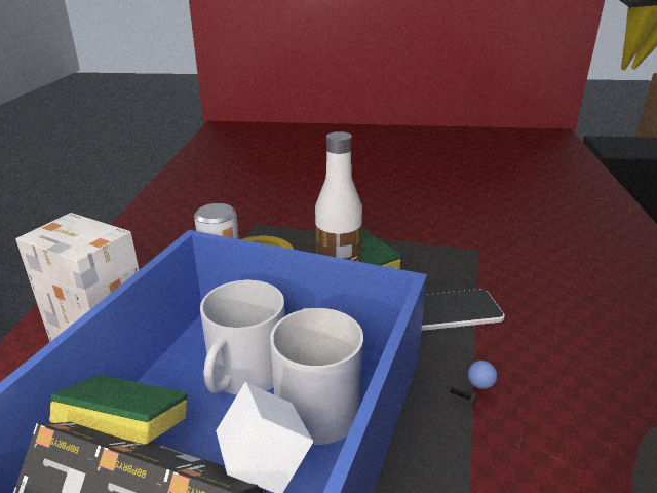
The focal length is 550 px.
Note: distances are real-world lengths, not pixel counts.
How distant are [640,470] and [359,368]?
243 mm

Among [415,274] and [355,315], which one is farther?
[355,315]

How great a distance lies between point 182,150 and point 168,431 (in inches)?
33.45

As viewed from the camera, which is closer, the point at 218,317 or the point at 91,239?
the point at 91,239

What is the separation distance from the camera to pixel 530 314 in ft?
2.395

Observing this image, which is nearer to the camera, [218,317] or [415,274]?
[415,274]

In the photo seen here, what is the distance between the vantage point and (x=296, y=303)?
66.8 centimetres

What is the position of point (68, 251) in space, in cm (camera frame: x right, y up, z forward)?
(-26.4, -0.5, 55.5)

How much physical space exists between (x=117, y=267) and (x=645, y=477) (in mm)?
505

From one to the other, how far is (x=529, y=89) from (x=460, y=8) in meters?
0.263

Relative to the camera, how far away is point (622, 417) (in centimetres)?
57.7

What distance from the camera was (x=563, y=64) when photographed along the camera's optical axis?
52.04 inches

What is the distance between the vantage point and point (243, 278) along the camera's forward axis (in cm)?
67.9

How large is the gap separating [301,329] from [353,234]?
6.56 inches

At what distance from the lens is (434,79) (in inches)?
53.83

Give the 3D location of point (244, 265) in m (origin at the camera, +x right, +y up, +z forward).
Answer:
(-0.102, -0.023, 0.668)

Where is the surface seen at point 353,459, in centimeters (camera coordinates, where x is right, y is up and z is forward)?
(1.8, -15.1, 38.9)

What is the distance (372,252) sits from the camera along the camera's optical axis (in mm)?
822

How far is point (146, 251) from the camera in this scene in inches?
34.60

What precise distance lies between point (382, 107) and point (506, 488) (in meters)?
1.078

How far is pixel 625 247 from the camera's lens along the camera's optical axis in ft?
2.896
